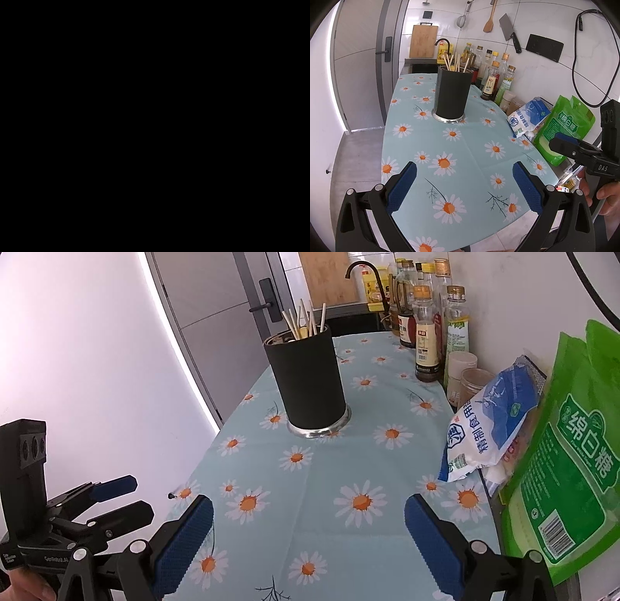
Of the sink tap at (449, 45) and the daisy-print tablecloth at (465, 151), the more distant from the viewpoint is the sink tap.
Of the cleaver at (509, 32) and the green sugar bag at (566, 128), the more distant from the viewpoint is the cleaver.
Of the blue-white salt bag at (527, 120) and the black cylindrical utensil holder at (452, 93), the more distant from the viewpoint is the blue-white salt bag.
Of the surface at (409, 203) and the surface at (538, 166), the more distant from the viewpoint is the surface at (538, 166).
